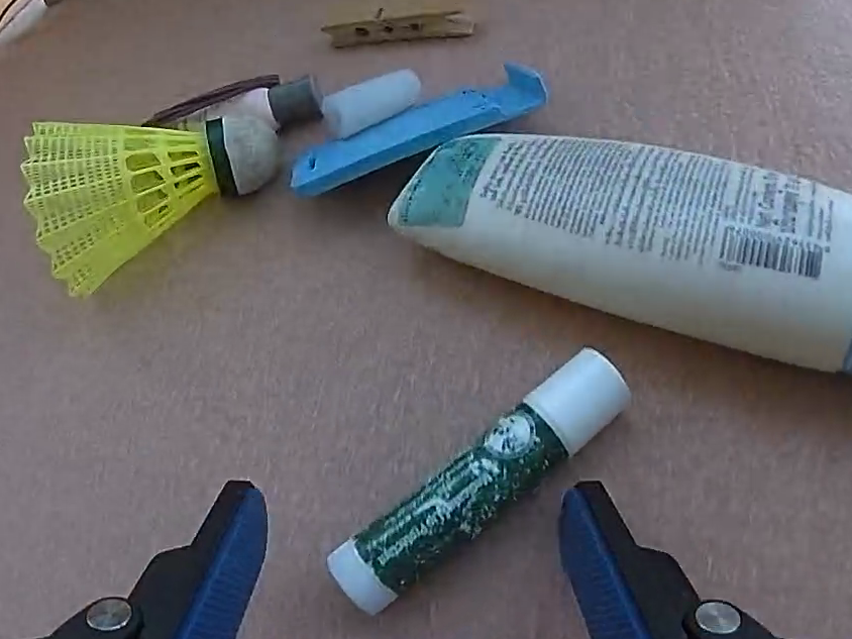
So how long's the green lip balm tube? Report lengths in cm. Round it.
7 cm
What's the camera depth reading for the yellow shuttlecock? Report lengths in cm. Round it.
17 cm
Can you tell me whether the wooden clothespin or the small white cap is closer to the camera?
the small white cap
Need the farther of the green lip balm tube and the blue plastic clip from the camera.
the blue plastic clip
what is distance of the white lotion bottle to the camera
Report lengths in cm. Round it.
12 cm
